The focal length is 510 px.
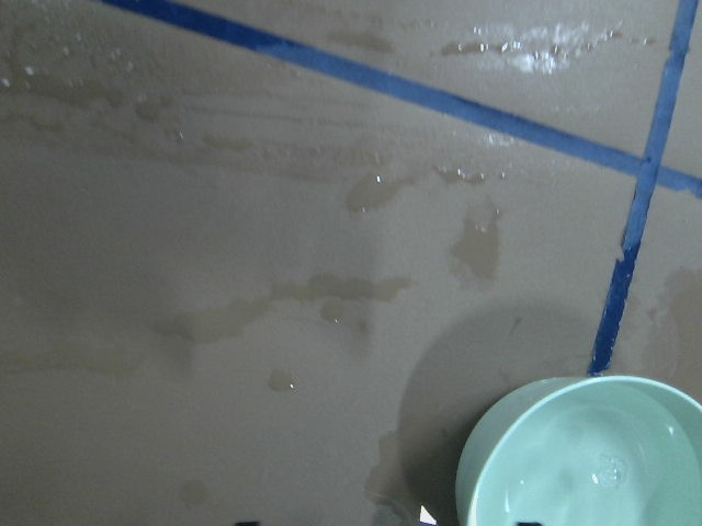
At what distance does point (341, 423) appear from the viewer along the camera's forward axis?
22.9 cm

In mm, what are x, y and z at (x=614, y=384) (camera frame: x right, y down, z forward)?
(105, 47, 203)

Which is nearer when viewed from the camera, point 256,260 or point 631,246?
point 256,260

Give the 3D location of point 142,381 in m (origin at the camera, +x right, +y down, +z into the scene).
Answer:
(-0.089, 0.049, 0.217)

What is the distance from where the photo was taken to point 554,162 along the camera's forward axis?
0.243 m

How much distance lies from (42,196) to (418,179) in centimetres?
16.1

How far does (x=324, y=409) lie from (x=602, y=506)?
13.9cm

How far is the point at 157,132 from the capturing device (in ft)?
0.713

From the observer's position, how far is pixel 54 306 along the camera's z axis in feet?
0.696

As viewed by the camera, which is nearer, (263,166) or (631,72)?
(263,166)

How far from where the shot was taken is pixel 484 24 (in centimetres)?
23.7

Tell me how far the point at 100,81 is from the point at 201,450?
0.535ft

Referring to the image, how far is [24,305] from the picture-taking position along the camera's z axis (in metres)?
0.210

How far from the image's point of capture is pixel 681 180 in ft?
0.828

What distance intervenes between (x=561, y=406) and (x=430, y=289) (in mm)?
79

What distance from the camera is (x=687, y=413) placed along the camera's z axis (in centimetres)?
20.7

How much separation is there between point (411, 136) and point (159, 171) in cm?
11.2

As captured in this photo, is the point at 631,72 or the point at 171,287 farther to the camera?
the point at 631,72

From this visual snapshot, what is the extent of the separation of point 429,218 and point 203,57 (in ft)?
0.399

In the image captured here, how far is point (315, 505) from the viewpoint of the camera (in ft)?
0.746

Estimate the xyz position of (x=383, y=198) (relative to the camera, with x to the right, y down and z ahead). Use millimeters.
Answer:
(14, -30, 231)
